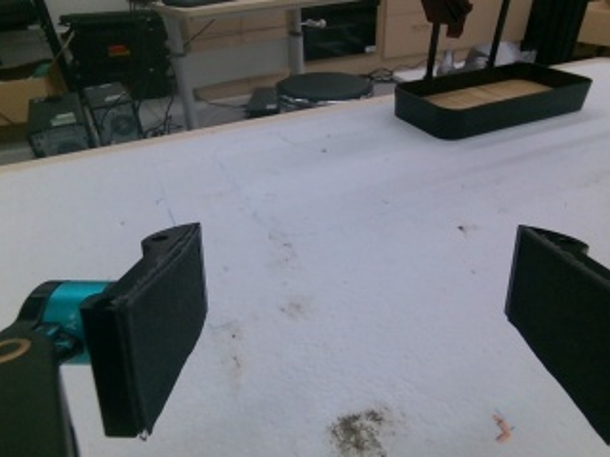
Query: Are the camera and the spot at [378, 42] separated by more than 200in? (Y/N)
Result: N.
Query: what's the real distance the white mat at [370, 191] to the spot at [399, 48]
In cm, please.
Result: Around 294.0cm.
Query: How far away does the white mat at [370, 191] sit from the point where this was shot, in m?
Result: About 0.314m from the camera.
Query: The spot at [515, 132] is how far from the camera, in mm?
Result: Maybe 395mm.
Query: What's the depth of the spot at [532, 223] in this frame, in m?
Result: Its depth is about 0.270m.
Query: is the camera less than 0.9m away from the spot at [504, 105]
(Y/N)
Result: Y.
